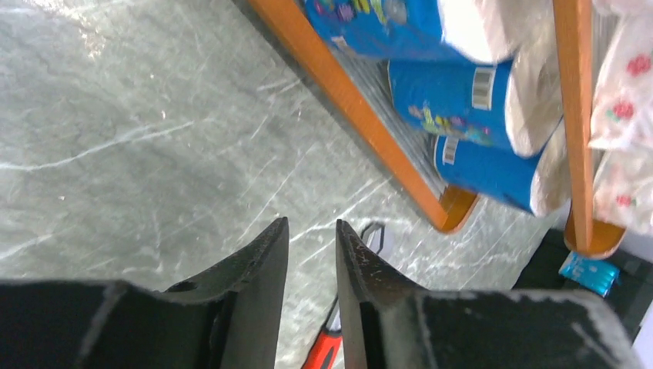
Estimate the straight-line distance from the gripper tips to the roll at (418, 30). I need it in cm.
Something like 10.4 cm.
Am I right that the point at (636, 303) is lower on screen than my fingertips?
Yes.
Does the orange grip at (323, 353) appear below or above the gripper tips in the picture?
The orange grip at (323, 353) appears below the gripper tips in the picture.
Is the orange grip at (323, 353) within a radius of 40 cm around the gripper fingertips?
Yes
